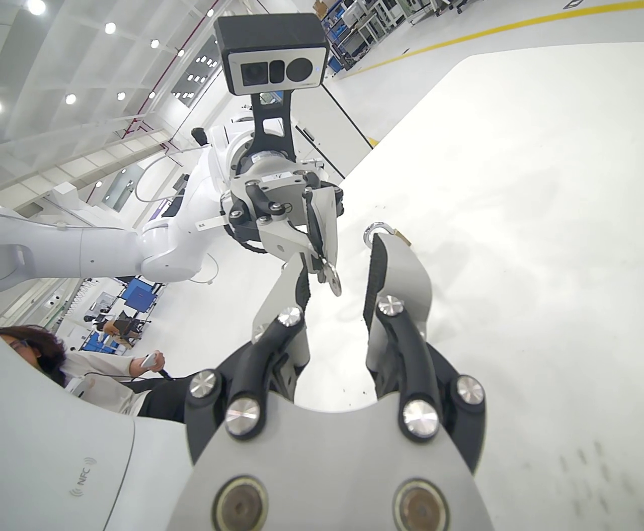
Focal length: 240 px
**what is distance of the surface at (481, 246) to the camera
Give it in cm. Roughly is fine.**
24 cm.

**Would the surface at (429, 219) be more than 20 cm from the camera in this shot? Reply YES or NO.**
YES.

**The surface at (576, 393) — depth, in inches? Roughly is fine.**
5 in.

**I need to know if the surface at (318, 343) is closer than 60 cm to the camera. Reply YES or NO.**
YES.

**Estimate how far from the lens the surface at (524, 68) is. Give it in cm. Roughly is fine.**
34 cm.

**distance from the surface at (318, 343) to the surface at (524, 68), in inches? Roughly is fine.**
20 in.

